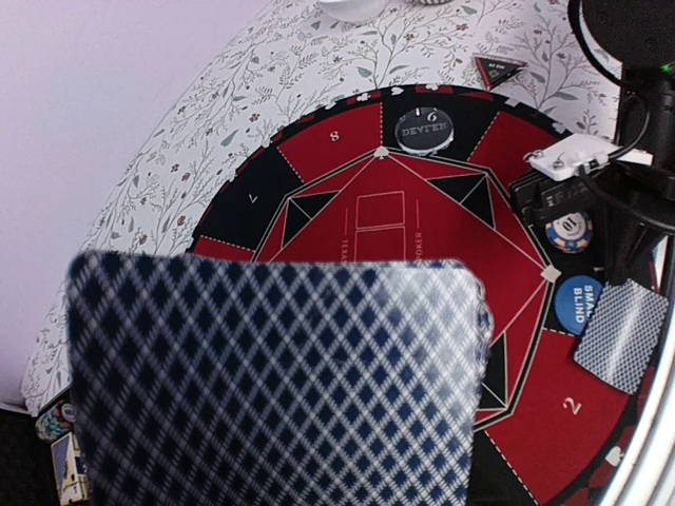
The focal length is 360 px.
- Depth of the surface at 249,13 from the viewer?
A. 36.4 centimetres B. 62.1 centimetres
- B.
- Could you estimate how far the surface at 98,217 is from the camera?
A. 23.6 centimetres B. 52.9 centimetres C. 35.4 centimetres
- B.
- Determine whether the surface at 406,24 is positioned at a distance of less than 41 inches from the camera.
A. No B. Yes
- B.
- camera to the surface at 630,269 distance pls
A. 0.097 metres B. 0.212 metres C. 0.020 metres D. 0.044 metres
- B.
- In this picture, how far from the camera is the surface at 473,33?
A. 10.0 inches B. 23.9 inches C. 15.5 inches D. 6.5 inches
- C.
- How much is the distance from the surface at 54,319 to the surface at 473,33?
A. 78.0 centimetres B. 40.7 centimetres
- A.
